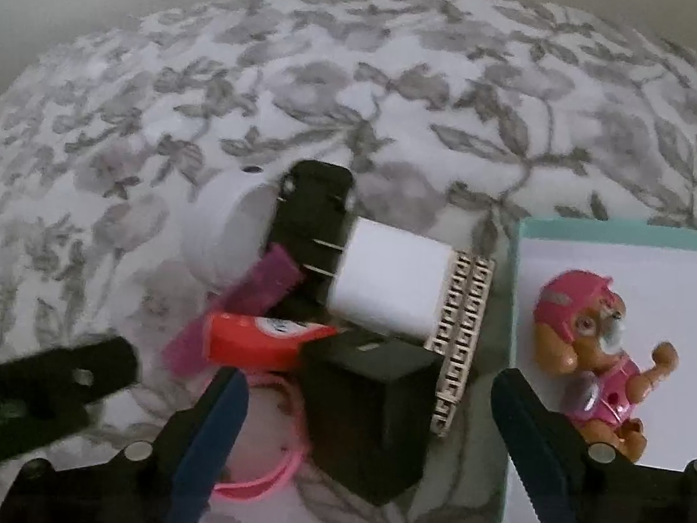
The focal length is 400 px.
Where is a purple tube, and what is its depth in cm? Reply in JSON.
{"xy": [256, 294], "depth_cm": 15.9}
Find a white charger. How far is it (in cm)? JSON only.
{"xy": [391, 285], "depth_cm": 14.9}
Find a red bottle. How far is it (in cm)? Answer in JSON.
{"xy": [256, 338], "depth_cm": 14.0}
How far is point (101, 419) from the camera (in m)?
0.16
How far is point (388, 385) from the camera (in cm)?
10.2
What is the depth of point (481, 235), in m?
0.18
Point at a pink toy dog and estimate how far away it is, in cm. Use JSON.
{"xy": [591, 352], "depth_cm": 12.1}
